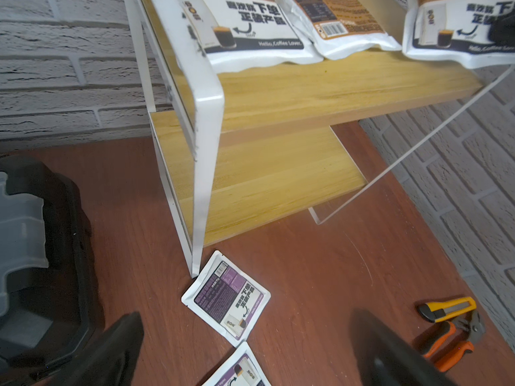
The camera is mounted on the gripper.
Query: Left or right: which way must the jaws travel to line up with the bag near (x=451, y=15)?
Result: right
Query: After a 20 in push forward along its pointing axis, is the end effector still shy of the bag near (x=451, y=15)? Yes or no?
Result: no
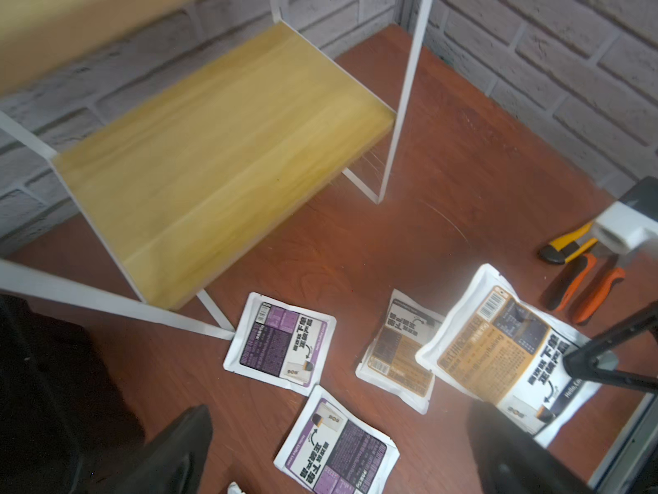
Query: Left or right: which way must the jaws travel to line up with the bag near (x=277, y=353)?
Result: left
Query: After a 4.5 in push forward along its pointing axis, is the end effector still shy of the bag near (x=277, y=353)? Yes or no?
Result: yes
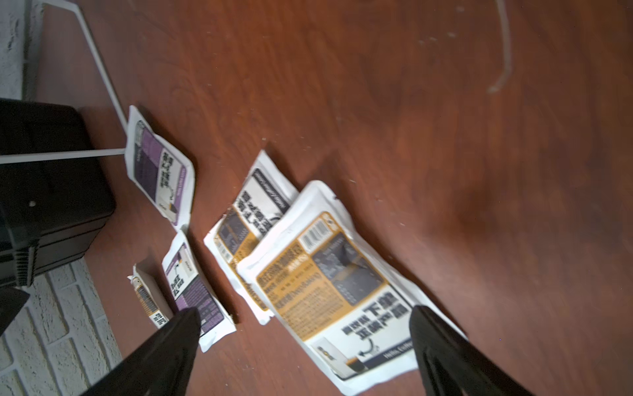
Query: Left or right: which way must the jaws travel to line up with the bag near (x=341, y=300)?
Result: right
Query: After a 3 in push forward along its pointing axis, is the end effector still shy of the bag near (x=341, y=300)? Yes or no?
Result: no
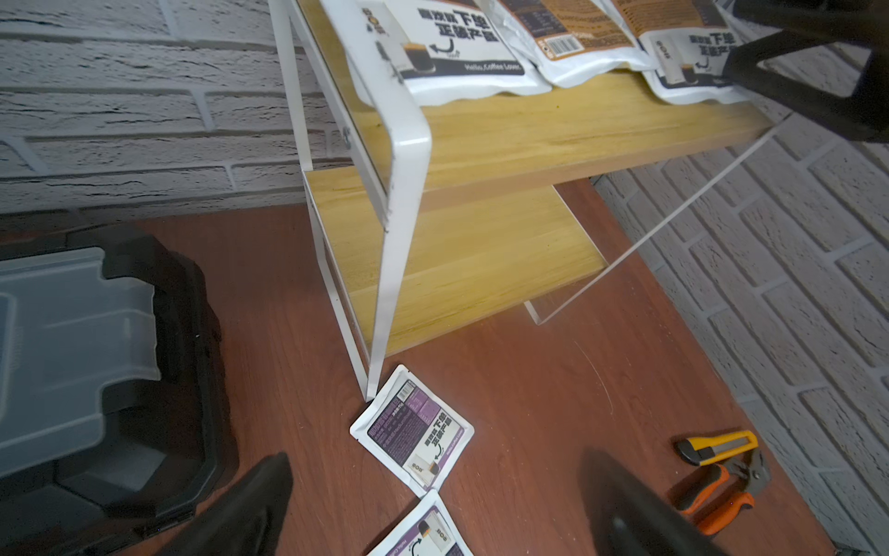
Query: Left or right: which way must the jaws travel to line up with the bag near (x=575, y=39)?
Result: right
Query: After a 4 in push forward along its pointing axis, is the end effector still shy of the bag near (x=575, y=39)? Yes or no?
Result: yes
